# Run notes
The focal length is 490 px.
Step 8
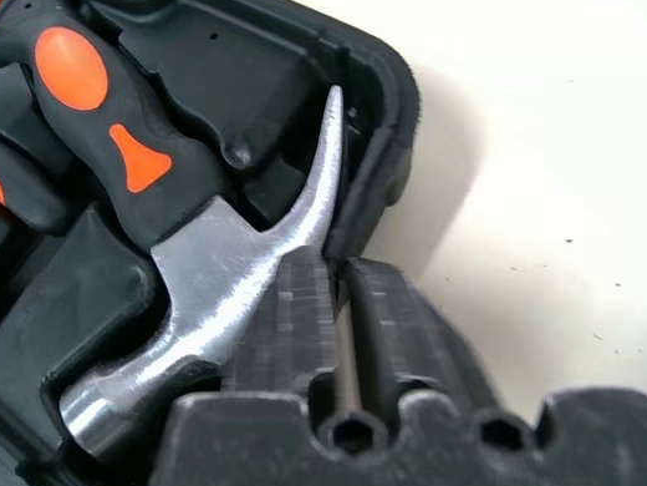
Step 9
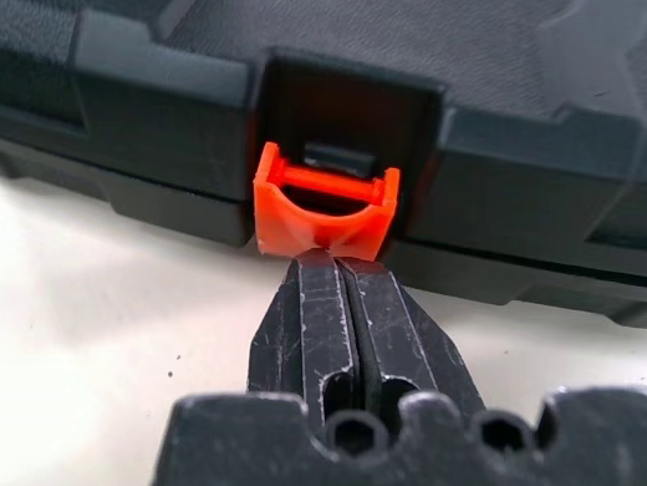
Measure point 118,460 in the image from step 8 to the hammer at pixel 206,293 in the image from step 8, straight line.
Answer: 3.4 cm
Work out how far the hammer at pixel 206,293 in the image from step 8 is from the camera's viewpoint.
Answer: 9.2 cm
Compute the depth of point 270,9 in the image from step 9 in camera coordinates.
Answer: 9.1 cm
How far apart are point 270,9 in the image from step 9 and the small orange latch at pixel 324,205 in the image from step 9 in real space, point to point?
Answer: 3.7 cm
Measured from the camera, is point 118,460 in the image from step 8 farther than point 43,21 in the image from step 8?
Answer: No
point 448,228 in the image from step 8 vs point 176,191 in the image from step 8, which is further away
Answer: Point 448,228 in the image from step 8
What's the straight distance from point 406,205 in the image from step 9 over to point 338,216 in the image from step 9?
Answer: 1.7 cm
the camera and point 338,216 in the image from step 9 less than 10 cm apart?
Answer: Yes
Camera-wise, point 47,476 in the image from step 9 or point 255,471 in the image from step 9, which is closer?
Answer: Point 255,471 in the image from step 9
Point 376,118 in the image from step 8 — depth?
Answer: 10.4 cm
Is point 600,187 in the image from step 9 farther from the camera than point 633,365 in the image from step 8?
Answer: No
